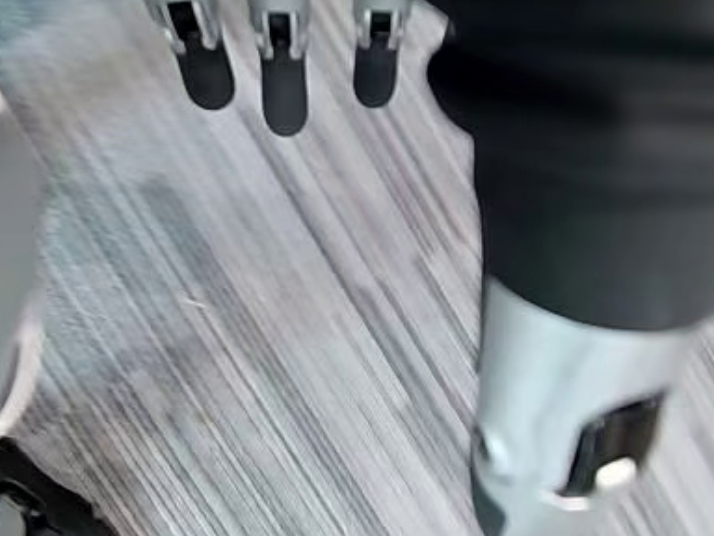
- Find the distance between the surface at <118, 8> and the surface at <642, 15>. Report lengths in centimeters.
- around 58.6 cm
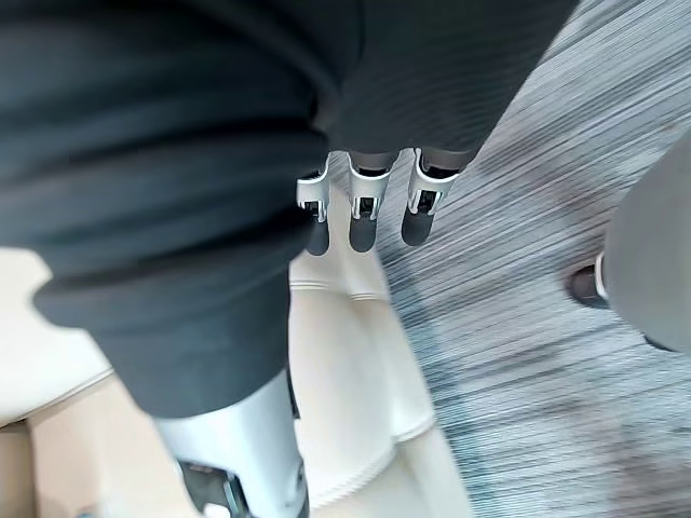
- Find the distance between the surface at <653, 449> and the surface at <507, 84>. Report lengths in centimeters.
- around 62.9 cm
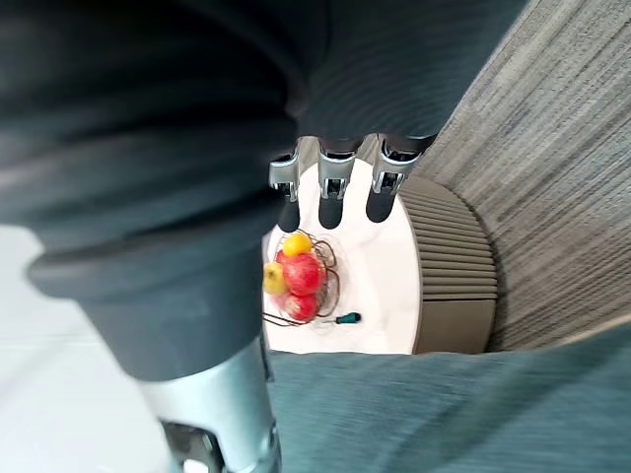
- Find the distance between the surface at <589, 449> and the surface at <597, 449>. Report lengths in centimeters.
- around 0.3 cm
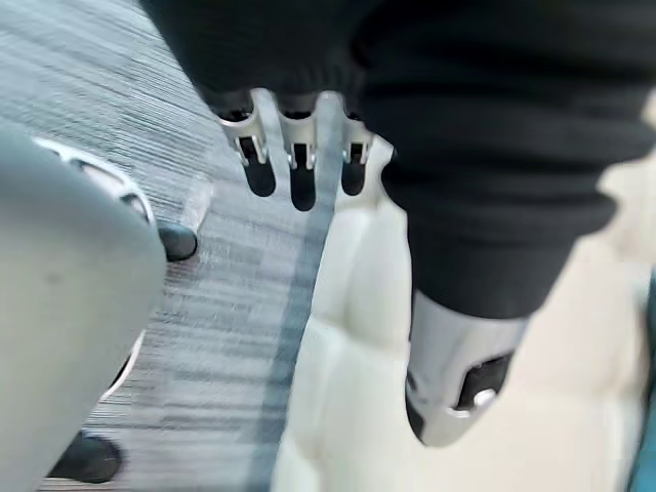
- Find the distance between the surface at <255, 255> and the surface at <625, 355>. Report lengths in centimeters.
- around 57.9 cm
